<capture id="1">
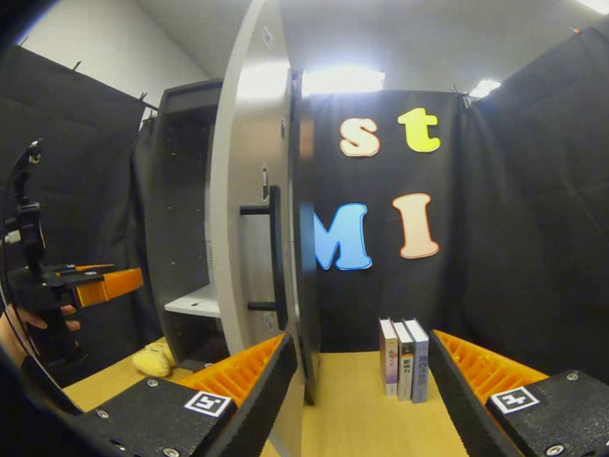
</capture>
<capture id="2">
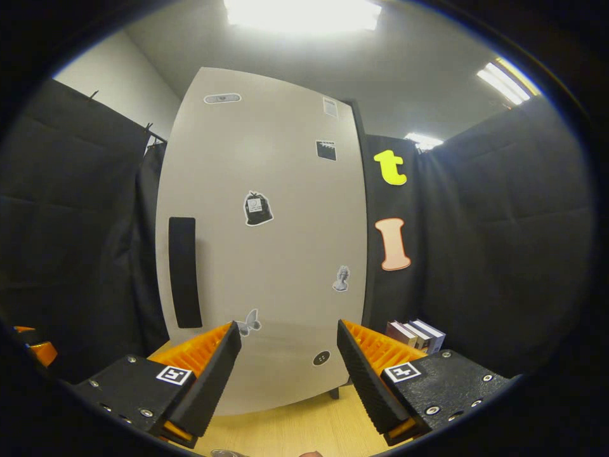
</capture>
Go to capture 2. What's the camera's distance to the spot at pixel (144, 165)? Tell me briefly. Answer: Somewhere near 0.888 m.
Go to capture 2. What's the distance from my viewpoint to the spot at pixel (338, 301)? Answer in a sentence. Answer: That's 0.345 m.
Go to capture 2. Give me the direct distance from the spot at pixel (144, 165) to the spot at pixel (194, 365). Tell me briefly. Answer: approx 1.336 m
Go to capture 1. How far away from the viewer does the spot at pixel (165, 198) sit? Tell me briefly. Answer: Somewhere near 0.613 m.
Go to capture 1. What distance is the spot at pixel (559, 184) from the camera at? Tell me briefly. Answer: 0.491 m from the camera.
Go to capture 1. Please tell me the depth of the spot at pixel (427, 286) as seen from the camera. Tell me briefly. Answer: Roughly 0.964 m.
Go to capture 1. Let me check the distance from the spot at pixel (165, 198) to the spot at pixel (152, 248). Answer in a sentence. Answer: It comes to 0.145 m.
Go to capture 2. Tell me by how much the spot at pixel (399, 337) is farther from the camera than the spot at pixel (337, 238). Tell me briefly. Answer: 0.132 m farther.
